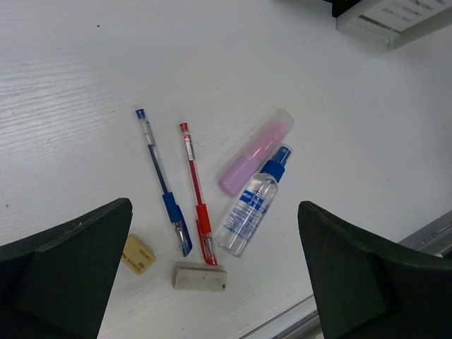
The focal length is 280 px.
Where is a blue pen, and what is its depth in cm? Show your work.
Position in the image: (174, 213)
Edges: (136, 110), (189, 252)
Apparent span = sqrt((189 - 136)^2 + (252 - 110)^2) = 152 px
Actual span ≈ 14.5 cm
Depth = focal length * actual span / apparent span = 280 * 14.5 / 152 = 26.7 cm
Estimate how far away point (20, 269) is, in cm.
7.0
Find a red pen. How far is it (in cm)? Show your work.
Position in the image: (203, 224)
Edges: (184, 122), (210, 264)
Apparent span = sqrt((210 - 184)^2 + (264 - 122)^2) = 144 px
Actual span ≈ 14.5 cm
Depth = focal length * actual span / apparent span = 280 * 14.5 / 144 = 28.2 cm
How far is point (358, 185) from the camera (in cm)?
36.4
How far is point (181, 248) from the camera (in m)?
0.270
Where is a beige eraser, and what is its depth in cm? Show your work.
Position in the image: (138, 257)
Edges: (125, 264), (144, 245)
Apparent span = sqrt((144 - 125)^2 + (264 - 245)^2) = 27 px
Actual span ≈ 2.3 cm
Depth = focal length * actual span / apparent span = 280 * 2.3 / 27 = 23.9 cm
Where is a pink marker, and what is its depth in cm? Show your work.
Position in the image: (261, 146)
Edges: (246, 143), (265, 159)
Apparent span = sqrt((265 - 246)^2 + (159 - 143)^2) = 25 px
Actual span ≈ 2.8 cm
Depth = focal length * actual span / apparent span = 280 * 2.8 / 25 = 31.4 cm
